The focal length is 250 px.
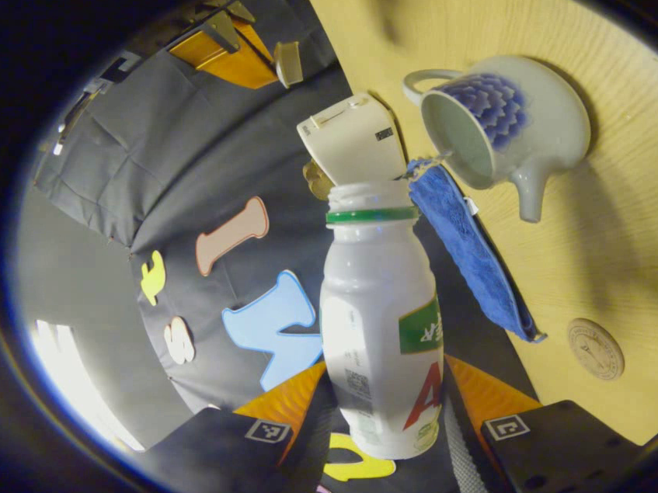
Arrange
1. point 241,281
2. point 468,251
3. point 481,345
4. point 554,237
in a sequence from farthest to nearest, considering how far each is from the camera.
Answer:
point 241,281, point 481,345, point 468,251, point 554,237

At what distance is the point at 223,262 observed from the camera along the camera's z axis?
744 millimetres

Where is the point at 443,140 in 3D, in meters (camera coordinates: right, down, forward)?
(0.065, -0.074, 0.126)

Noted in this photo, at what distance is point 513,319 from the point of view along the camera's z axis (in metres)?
0.283

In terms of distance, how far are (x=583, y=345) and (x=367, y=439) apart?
267mm

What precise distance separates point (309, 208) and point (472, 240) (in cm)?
42.9

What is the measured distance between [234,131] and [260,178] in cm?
32.4

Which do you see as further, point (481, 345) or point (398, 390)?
point (481, 345)

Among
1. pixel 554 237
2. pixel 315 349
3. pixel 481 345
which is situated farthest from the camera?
pixel 315 349

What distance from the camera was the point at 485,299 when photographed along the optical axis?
0.357 metres

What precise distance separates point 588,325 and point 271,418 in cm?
28.7

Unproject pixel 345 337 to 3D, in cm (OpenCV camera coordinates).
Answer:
(0.5, 4.3, 9.7)

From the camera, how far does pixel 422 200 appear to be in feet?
1.440

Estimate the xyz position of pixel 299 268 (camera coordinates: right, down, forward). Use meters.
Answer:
(-0.077, 0.062, 0.631)

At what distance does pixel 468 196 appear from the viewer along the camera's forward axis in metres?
0.312

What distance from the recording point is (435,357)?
94 millimetres

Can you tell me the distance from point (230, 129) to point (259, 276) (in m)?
0.659

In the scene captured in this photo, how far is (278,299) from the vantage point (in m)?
0.635

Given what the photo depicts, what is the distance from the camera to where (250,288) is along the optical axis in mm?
686

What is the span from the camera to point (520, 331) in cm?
27.9

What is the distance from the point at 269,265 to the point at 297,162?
339 mm

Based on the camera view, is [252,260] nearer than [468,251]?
No

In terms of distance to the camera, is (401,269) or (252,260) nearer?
(401,269)
